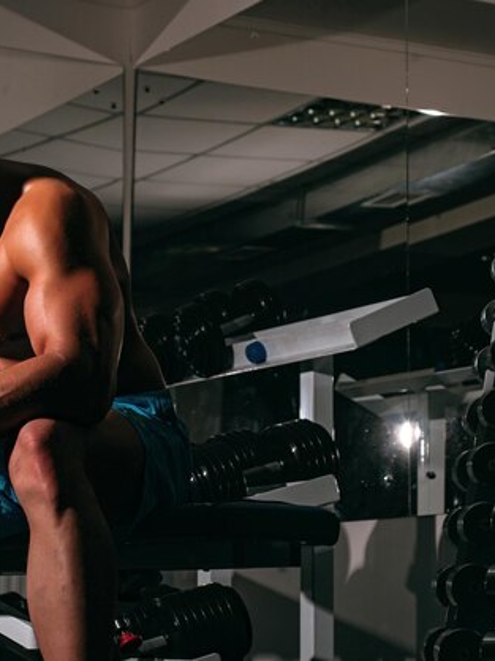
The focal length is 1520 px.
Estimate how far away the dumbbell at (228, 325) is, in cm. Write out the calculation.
Edges: (181, 349), (279, 300)
Physical span: about 27.3 cm
Apparent span = sqrt((279 - 181)^2 + (349 - 300)^2) = 110 px
Depth = focal length * physical span / apparent span = 1520 * 27.3 / 110 = 377.2 cm
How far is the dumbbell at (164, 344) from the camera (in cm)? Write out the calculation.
Edges: (156, 313), (173, 383)
Physical span: about 18.2 cm
Apparent span = sqrt((173 - 156)^2 + (383 - 313)^2) = 72 px
Depth = focal length * physical span / apparent span = 1520 * 18.2 / 72 = 384.2 cm
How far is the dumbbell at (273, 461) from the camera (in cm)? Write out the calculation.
Edges: (190, 480), (337, 447)
Physical span: about 31.7 cm
Apparent span = sqrt((337 - 190)^2 + (480 - 447)^2) = 151 px
Depth = focal length * physical span / apparent span = 1520 * 31.7 / 151 = 319.1 cm
